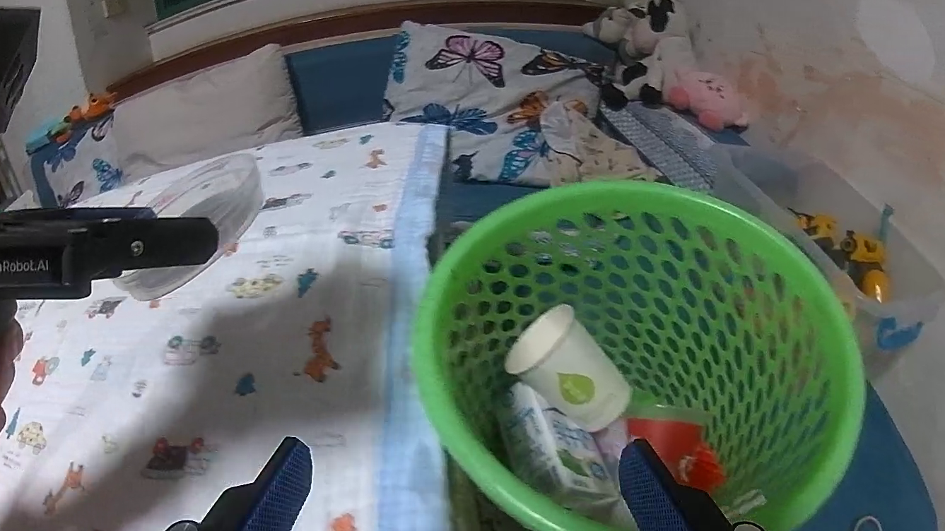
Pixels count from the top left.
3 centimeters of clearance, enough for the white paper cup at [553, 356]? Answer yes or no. No
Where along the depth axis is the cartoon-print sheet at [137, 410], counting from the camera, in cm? 22.7 centimeters
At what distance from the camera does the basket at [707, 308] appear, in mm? 325 millimeters
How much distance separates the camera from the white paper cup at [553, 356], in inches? 11.7 inches
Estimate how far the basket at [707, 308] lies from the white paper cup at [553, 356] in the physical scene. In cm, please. 14.8 centimeters
